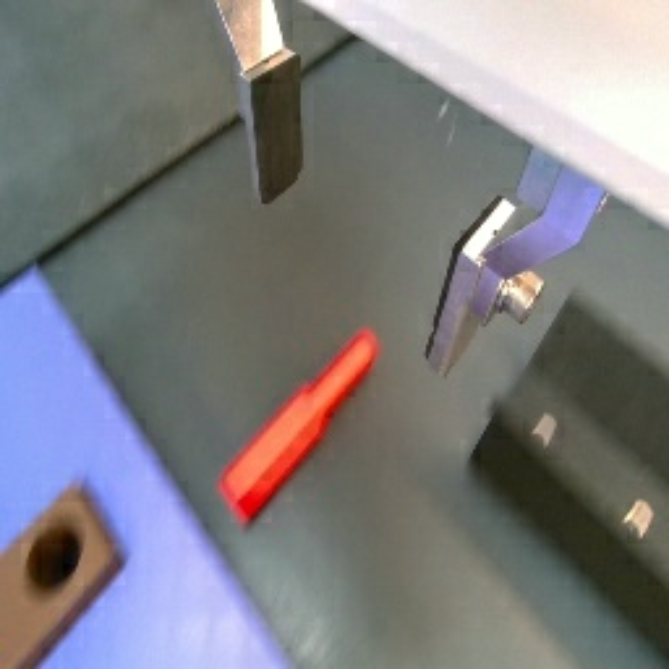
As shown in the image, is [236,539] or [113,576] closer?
[113,576]

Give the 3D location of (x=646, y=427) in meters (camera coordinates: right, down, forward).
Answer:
(0.166, 0.035, 0.210)

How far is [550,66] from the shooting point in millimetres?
61

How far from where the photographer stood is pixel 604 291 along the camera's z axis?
0.27 meters

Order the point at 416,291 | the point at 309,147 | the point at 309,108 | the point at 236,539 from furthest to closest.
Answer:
the point at 309,108 > the point at 309,147 > the point at 416,291 > the point at 236,539

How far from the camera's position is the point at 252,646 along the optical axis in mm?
139

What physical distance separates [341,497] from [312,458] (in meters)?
0.02

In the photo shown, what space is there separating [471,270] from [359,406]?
134 millimetres

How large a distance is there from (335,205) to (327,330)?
3.39 inches

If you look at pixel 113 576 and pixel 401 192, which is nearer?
pixel 113 576

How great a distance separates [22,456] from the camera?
0.17 m

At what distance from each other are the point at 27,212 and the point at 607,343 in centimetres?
36.3

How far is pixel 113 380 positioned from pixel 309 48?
282 mm

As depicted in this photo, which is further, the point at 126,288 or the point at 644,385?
the point at 126,288

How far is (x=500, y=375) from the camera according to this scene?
0.805ft

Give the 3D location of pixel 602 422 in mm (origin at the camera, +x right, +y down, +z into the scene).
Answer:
(150, 35, 221)

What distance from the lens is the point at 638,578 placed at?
0.546 ft

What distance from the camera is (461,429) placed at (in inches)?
9.09

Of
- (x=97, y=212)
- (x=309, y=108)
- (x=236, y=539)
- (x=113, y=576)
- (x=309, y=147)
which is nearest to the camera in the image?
(x=113, y=576)

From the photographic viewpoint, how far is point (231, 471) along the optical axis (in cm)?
20.0

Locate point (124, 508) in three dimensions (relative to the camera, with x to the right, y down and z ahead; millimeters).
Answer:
(-79, 50, 159)

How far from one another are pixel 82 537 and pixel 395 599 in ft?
0.45

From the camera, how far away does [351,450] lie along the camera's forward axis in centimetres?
22.6
